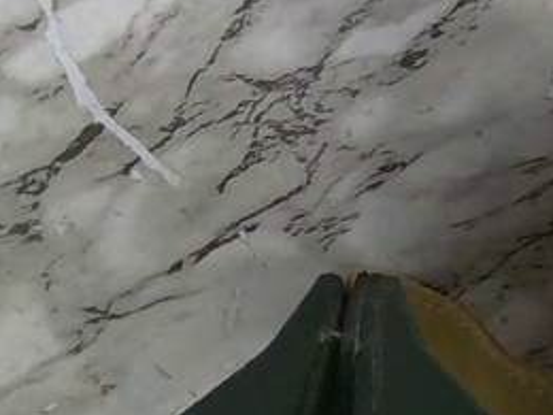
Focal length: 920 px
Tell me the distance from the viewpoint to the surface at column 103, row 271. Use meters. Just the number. 0.159
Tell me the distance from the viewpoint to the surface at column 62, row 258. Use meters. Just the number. 0.157
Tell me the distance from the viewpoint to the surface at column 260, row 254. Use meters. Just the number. 0.162
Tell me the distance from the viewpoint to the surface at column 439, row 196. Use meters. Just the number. 0.163
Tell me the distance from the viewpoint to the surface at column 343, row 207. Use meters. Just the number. 0.161
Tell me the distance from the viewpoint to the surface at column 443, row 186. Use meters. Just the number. 0.162
